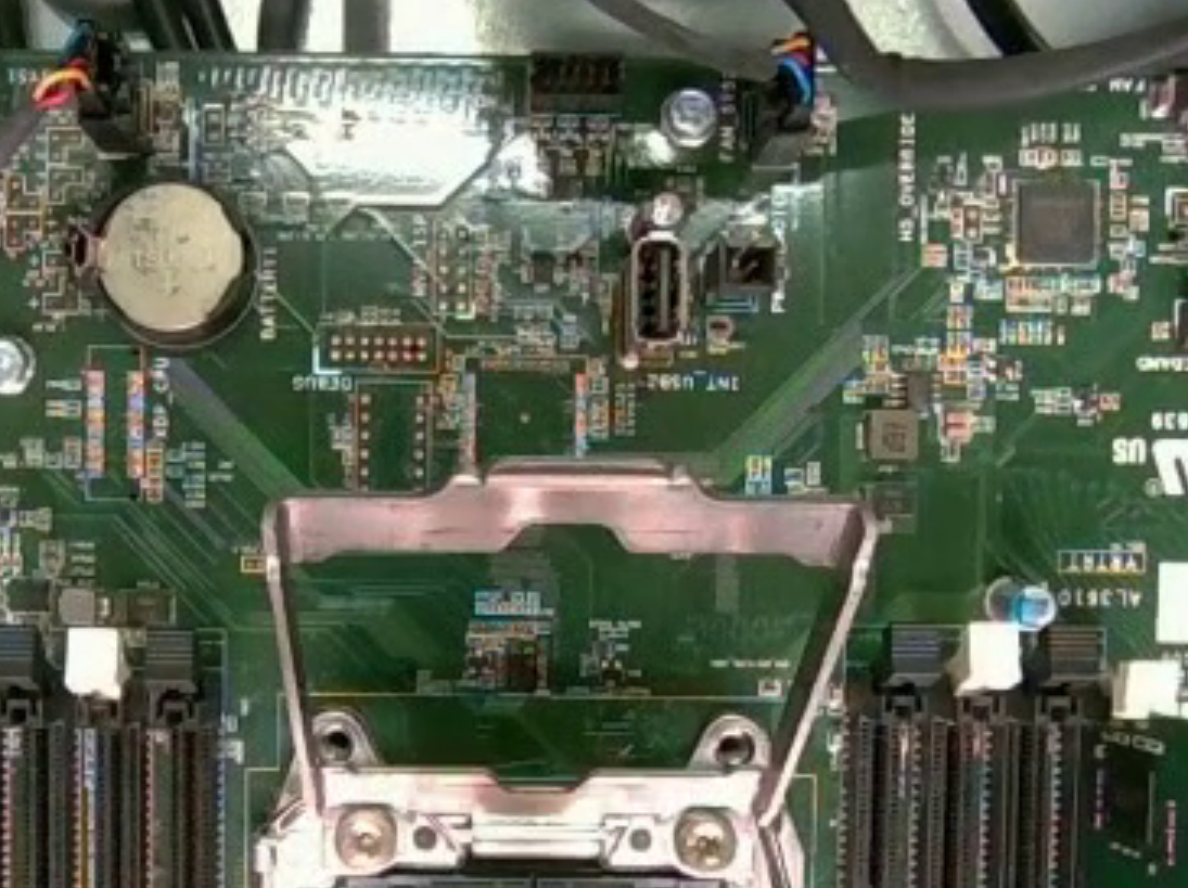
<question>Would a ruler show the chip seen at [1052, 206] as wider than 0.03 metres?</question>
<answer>no</answer>
